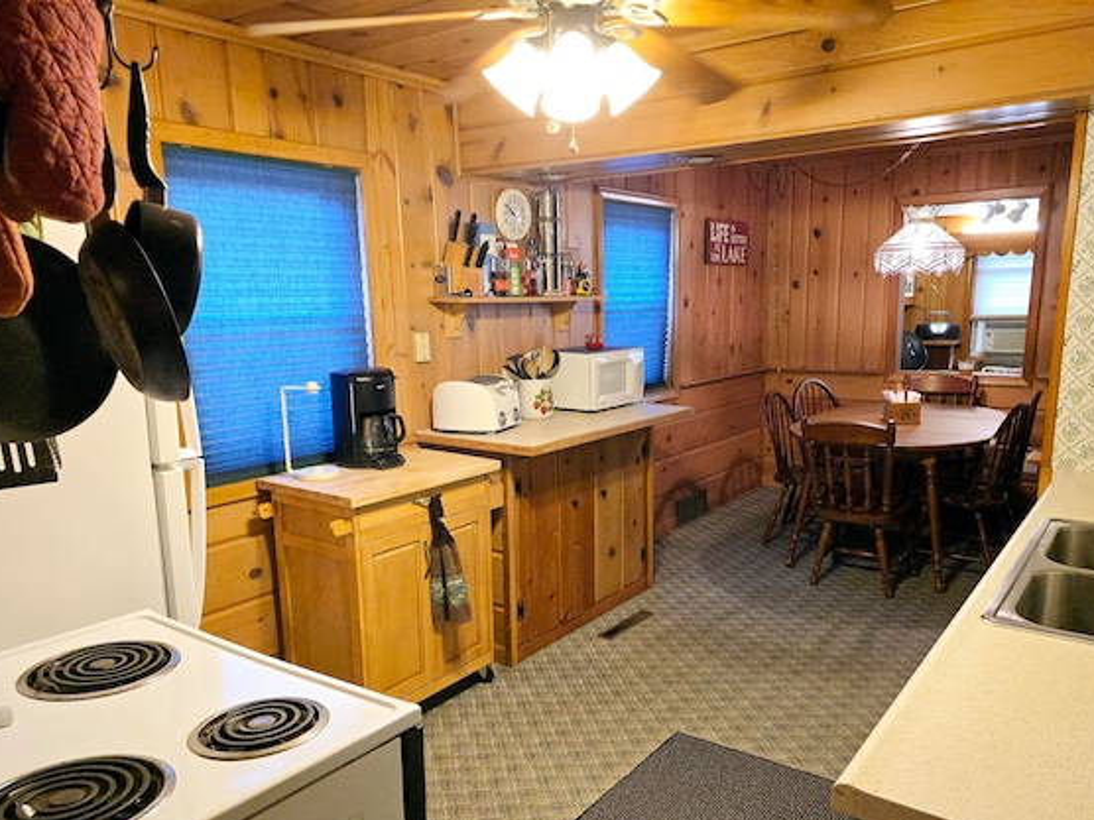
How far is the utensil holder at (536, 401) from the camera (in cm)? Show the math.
Opposite edges: (536, 379), (536, 420)
True size ~ 18.4 cm
Size in pixels = 420 - 379 = 41 px
Focal length ~ 830 px
Distance = focal length * true size / size in pixels = 830 * 18.4 / 41 = 372.5 cm
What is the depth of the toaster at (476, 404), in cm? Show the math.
Opposite edges: (431, 409), (519, 401)
True size ~ 36.2 cm
Size in pixels = sqrt((519 - 431)**2 + (409 - 401)**2) = 88 px
Distance = focal length * true size / size in pixels = 830 * 36.2 / 88 = 341.4 cm
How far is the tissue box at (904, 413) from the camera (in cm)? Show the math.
Opposite edges: (883, 413), (921, 413)
True size ~ 20.9 cm
Size in pixels = 921 - 883 = 38 px
Distance = focal length * true size / size in pixels = 830 * 20.9 / 38 = 456.5 cm
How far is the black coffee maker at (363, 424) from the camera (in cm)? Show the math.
Opposite edges: (367, 367), (367, 467)
True size ~ 36.3 cm
Size in pixels = 467 - 367 = 100 px
Distance = focal length * true size / size in pixels = 830 * 36.3 / 100 = 301.3 cm
